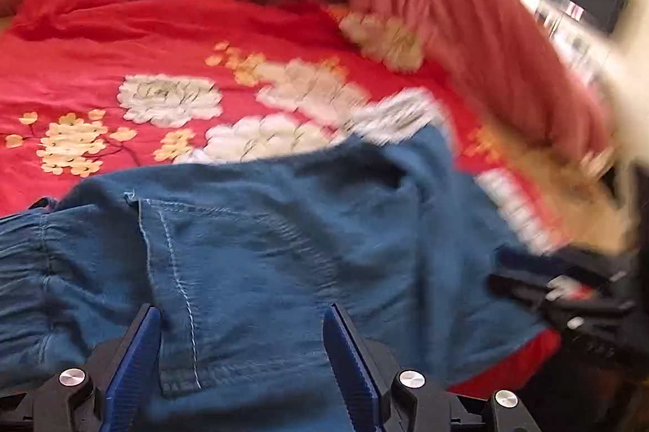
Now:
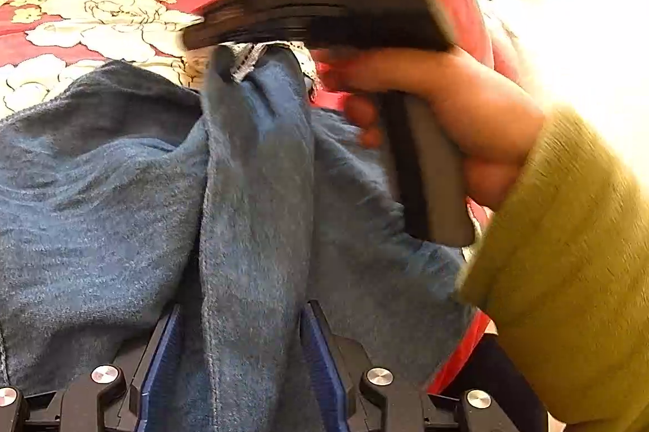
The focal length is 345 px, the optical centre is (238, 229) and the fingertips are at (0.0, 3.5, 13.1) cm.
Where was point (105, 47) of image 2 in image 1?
[315, 114]
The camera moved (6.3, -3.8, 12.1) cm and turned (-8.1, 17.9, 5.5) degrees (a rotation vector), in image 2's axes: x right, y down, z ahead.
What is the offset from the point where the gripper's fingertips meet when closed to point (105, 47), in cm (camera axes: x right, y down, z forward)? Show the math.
Same point in image 1: (315, 114)
Lens distortion: too large to triangulate
Estimated depth ≈ 22.7 cm
Right of the camera ≈ -10.4 cm
Down from the camera ≈ -14.2 cm
From the fingertips = (right, down, depth) - fingertips = (-10.4, -14.2, 22.7) - (0.0, 3.5, 13.1) = (-10.4, -17.7, 9.6) cm
Between the fingers? no
